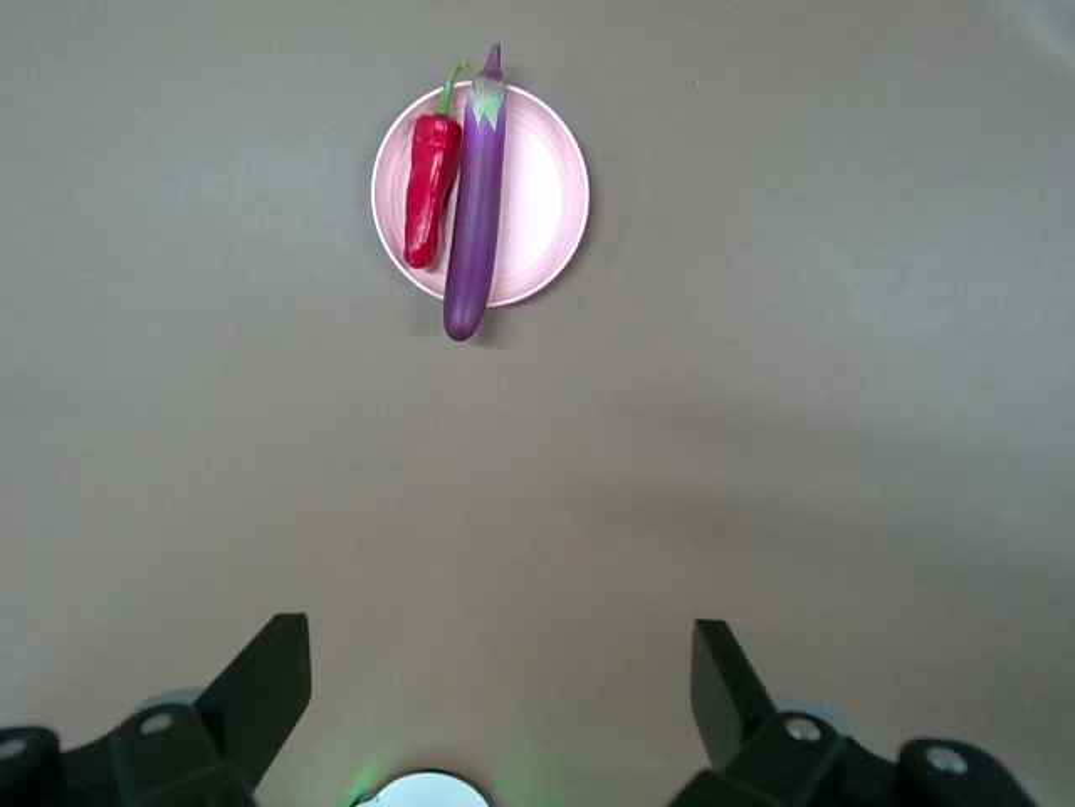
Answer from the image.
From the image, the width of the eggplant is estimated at 4 centimetres.
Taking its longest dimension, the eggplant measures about 26 centimetres.
